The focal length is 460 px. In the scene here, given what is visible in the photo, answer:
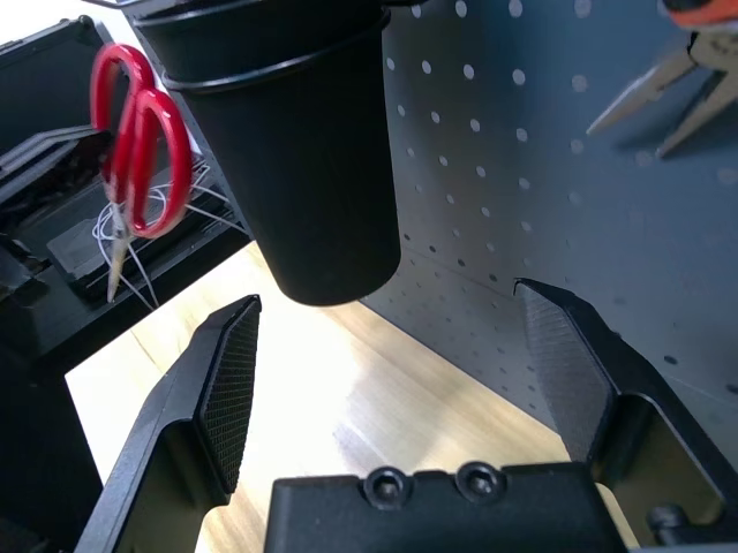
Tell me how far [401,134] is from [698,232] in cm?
14.0

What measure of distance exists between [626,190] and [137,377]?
395mm

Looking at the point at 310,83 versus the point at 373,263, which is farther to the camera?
the point at 373,263

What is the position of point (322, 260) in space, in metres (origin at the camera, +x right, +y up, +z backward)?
(-0.015, 0.006, -0.174)

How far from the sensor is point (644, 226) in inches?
6.53

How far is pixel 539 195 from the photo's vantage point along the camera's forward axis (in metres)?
0.194

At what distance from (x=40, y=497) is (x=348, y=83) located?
864 millimetres

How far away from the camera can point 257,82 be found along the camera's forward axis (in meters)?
0.127

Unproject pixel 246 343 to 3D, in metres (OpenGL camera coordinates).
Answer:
(-0.031, -0.018, -0.122)

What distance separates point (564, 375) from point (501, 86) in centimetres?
12.0

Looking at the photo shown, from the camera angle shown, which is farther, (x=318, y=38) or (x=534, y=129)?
(x=534, y=129)

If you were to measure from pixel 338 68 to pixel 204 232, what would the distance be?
69.4 centimetres

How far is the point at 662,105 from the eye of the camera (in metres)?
0.135

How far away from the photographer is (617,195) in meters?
0.166

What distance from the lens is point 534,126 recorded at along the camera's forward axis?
174mm

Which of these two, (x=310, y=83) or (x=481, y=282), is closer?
(x=310, y=83)

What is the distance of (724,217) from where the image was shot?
0.143m

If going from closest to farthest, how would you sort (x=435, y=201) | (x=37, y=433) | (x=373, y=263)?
(x=373, y=263) < (x=435, y=201) < (x=37, y=433)

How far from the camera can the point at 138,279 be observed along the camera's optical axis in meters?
0.728

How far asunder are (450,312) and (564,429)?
225mm

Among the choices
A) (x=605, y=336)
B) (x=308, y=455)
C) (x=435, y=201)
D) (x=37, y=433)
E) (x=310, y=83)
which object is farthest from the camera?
(x=37, y=433)

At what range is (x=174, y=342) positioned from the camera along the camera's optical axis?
423 mm

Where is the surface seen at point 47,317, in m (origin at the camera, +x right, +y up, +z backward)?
(-0.493, -0.064, -0.713)
